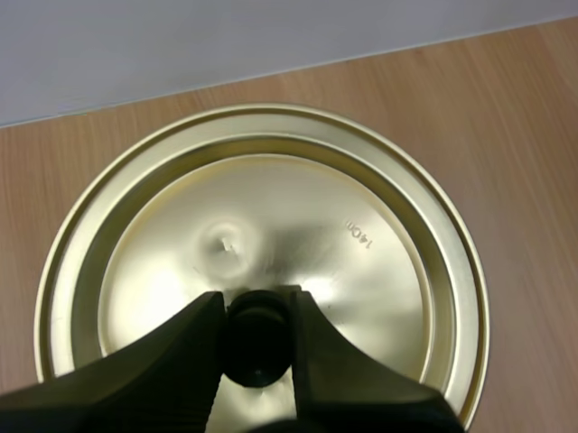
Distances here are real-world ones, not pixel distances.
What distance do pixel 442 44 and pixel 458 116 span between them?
0.242 feet

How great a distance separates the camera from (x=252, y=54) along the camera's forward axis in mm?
276

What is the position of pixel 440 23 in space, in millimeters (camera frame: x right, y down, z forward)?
(125, -166, 301)

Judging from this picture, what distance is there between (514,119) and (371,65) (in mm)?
140

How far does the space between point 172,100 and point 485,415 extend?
35.5 cm

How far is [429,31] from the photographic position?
0.31 meters

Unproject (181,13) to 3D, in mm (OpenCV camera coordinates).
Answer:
(-71, -127, 218)

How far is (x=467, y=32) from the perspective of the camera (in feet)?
1.07

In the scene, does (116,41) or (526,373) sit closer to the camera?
(116,41)

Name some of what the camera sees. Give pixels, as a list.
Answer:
- lid (263, 244)

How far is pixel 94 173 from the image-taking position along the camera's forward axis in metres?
0.28

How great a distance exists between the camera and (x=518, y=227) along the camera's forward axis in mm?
299

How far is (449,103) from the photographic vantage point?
316mm

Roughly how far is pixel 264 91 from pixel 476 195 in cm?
20.4

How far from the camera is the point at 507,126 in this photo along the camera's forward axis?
1.037 feet

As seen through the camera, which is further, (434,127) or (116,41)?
(434,127)

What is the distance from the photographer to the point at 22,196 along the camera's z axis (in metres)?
0.27
